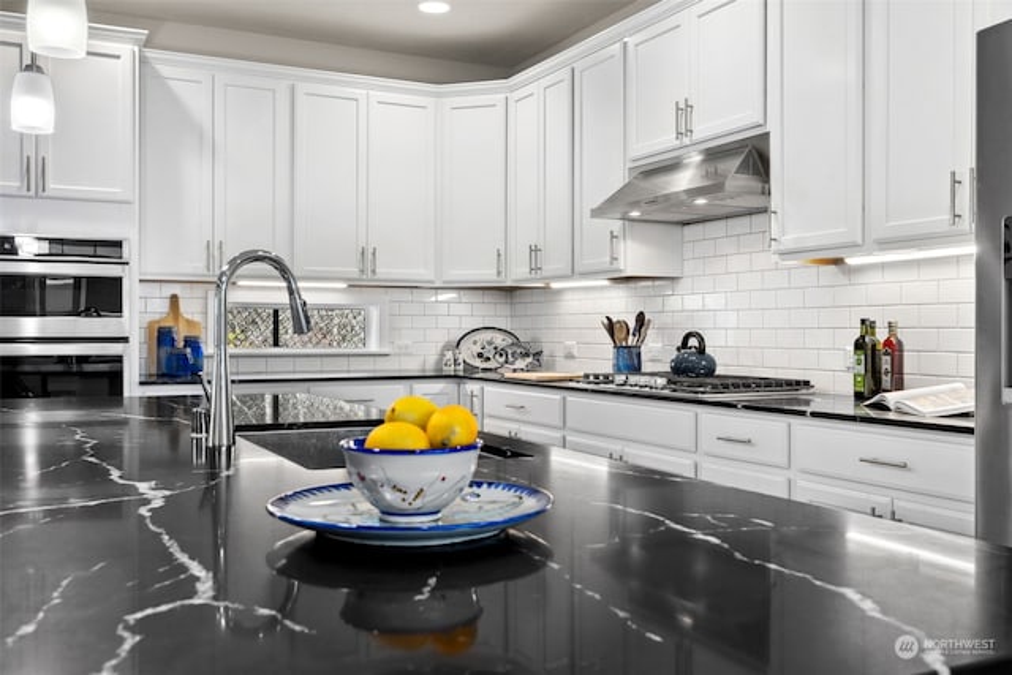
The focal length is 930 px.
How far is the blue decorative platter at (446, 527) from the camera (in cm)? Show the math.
Edges: (266, 511), (551, 507)
Physical size ~ 32.4 cm
Size in pixels = sqrt((551 - 266)**2 + (511 - 507)**2) = 285 px
Distance = focal length * physical size / size in pixels = 930 * 32.4 / 285 = 105.7 cm
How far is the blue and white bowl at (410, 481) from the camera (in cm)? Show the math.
Edges: (341, 451), (479, 455)
Physical size ~ 14.7 cm
Size in pixels = sqrt((479 - 341)**2 + (455 - 451)**2) = 138 px
Distance = focal length * physical size / size in pixels = 930 * 14.7 / 138 = 99.1 cm
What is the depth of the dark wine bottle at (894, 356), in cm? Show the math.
Edges: (893, 320), (893, 391)
Physical size ~ 24.7 cm
Size in pixels = 391 - 320 = 71 px
Distance = focal length * physical size / size in pixels = 930 * 24.7 / 71 = 323.5 cm
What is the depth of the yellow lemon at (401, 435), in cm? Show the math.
Edges: (365, 439), (428, 439)
Physical size ~ 6.9 cm
Size in pixels = 428 - 365 = 63 px
Distance = focal length * physical size / size in pixels = 930 * 6.9 / 63 = 101.9 cm
